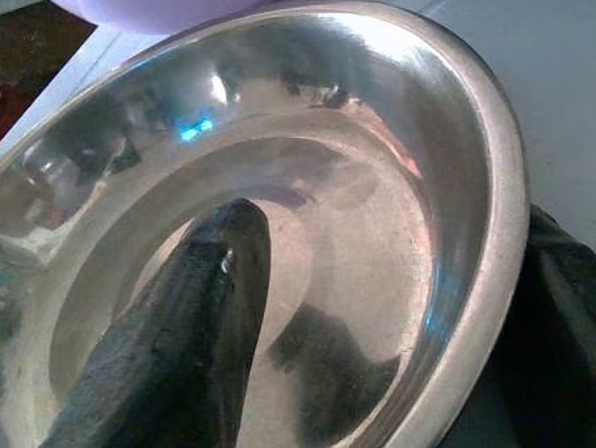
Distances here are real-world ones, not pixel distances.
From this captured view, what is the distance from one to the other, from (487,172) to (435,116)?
0.031 m

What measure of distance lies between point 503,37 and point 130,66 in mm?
113

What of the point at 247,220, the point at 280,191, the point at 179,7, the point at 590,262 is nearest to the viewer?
the point at 590,262

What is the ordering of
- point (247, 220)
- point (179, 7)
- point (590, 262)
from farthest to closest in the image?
point (179, 7), point (247, 220), point (590, 262)

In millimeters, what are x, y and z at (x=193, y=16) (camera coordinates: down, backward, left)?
(-76, -193, 38)

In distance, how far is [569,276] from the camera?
0.071 m

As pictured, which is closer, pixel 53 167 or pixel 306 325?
pixel 306 325

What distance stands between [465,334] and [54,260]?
0.486 ft

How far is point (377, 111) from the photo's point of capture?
13.6 cm

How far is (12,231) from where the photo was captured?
17.4 cm

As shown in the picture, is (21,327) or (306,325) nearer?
(306,325)

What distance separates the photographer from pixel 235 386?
7.9cm

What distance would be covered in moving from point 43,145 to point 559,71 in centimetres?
15.4

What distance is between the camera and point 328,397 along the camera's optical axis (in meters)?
0.106

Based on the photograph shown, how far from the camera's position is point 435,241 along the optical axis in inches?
4.40

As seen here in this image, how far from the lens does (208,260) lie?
7.4 cm

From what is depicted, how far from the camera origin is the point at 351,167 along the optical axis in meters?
0.140

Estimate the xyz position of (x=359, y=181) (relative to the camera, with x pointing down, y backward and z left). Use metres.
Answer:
(-0.011, -0.136, -0.016)

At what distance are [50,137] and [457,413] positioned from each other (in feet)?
0.517

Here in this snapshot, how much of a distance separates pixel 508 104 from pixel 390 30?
0.130ft

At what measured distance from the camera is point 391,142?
13.2 centimetres

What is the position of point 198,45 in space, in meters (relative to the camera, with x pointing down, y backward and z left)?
(-0.055, -0.164, 0.031)

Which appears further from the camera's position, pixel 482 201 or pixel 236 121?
pixel 236 121
